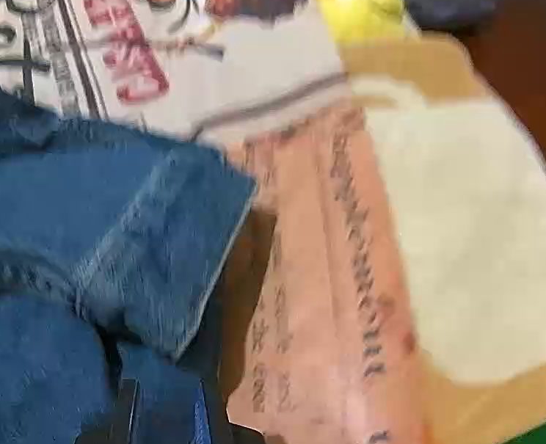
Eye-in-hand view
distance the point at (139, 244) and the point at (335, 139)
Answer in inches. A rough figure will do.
I'd say 6 inches.
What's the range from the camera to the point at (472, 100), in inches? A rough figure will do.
It's roughly 11 inches from the lens.
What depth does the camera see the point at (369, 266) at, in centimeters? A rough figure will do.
About 21 centimeters.
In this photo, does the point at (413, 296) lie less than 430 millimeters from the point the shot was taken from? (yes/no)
yes
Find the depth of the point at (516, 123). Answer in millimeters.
Maybe 282 millimeters.
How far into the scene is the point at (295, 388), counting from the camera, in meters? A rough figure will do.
Somewhere near 0.19 meters.
